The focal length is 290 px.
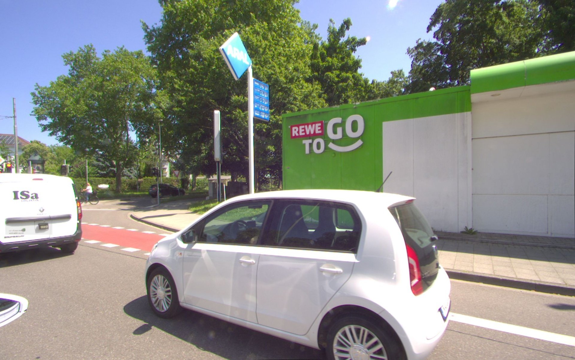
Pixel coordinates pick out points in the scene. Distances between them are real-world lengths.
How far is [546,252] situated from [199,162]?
20.7 meters

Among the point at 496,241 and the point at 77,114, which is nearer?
the point at 496,241

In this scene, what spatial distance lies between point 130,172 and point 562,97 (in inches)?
2540

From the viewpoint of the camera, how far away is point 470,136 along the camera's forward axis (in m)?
7.66

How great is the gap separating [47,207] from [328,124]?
25.3 feet

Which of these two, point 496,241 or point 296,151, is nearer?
point 496,241

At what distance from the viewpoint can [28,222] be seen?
589cm

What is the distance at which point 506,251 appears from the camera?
6260mm

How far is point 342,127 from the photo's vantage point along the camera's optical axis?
9521 millimetres

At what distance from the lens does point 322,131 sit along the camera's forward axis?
9.78 m

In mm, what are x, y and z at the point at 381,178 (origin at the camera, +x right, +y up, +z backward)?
(2816, 215, -8855)

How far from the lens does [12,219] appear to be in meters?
5.69

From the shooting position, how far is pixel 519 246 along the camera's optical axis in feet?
21.6

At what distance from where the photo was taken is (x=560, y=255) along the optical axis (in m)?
5.86

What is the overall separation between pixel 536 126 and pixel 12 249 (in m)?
11.7

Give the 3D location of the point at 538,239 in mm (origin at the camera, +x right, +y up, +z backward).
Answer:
(5919, -1212, -6928)

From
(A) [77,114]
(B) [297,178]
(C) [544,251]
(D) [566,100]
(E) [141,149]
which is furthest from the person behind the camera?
(E) [141,149]

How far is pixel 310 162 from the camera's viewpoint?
10181 millimetres

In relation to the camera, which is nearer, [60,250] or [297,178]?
[60,250]

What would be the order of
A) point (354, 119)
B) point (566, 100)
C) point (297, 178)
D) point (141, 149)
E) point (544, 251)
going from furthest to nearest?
point (141, 149) > point (297, 178) > point (354, 119) > point (566, 100) > point (544, 251)

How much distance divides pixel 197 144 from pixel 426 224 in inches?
852

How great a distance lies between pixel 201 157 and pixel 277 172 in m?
11.1

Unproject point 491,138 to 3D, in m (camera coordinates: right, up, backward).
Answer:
(5.25, 1.16, -7.57)
